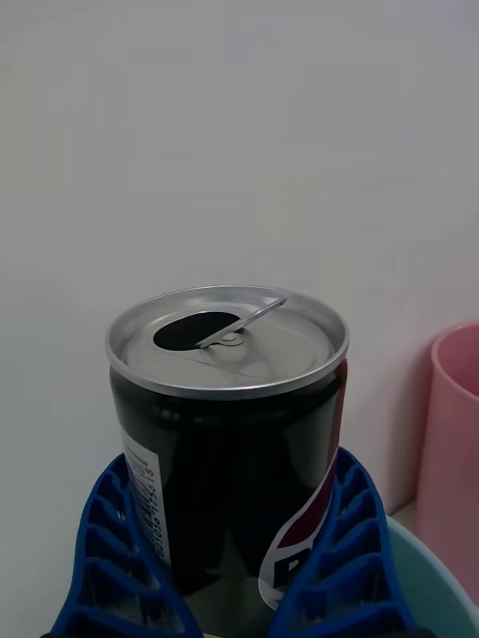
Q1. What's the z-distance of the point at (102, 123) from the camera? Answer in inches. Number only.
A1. 7.2

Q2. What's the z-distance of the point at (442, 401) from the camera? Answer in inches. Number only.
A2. 12.7

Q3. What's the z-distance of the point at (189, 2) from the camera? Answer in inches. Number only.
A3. 7.3

